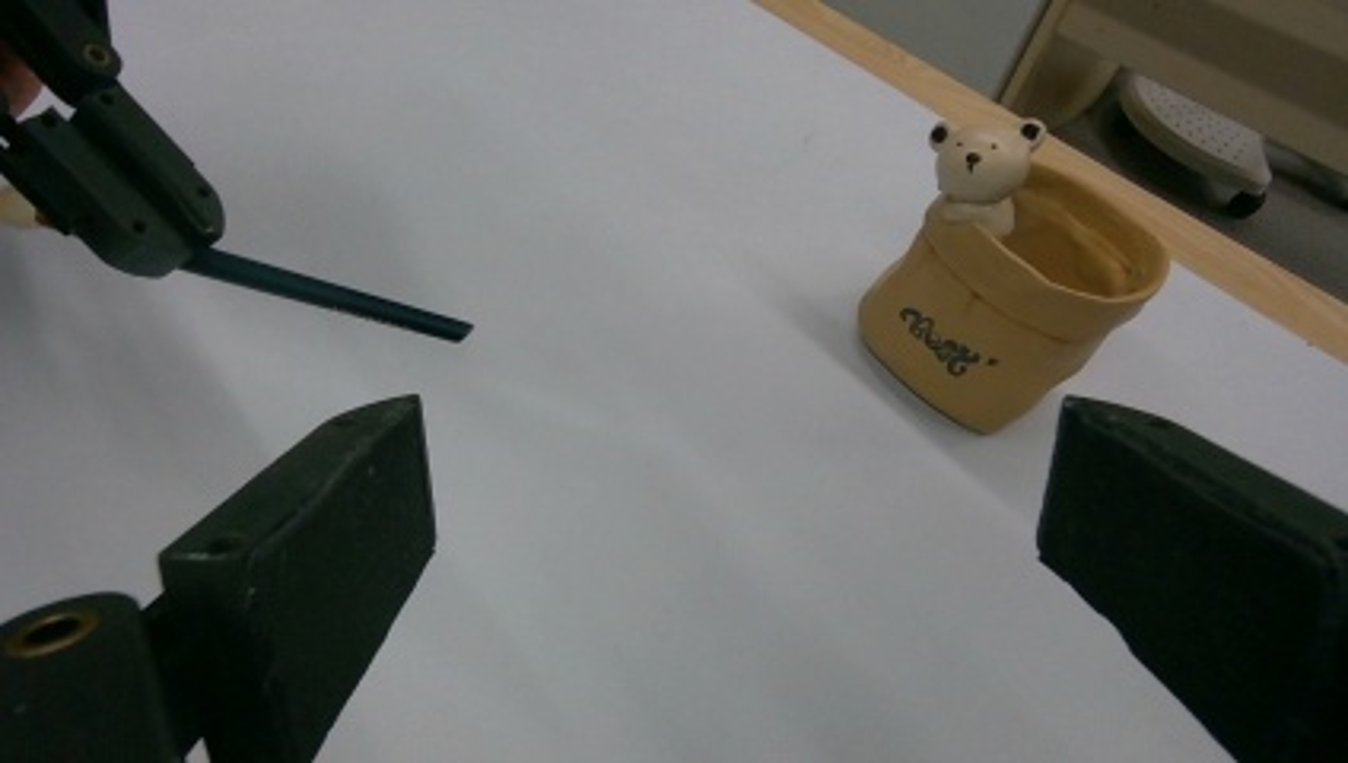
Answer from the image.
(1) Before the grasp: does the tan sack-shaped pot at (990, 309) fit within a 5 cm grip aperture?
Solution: No
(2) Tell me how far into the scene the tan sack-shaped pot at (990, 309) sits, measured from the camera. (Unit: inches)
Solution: 9.1 in
